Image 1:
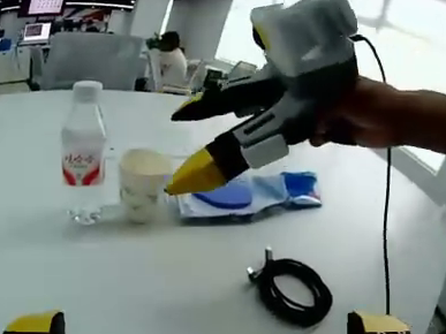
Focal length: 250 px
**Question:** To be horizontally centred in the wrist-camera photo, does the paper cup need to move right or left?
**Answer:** Right.

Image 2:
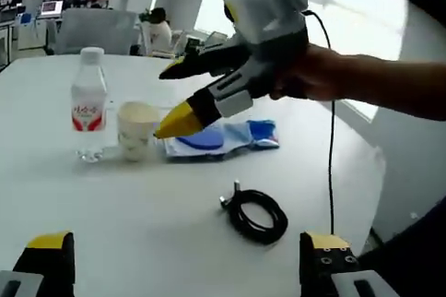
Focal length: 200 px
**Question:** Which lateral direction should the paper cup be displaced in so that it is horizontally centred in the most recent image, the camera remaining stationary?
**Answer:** Right.

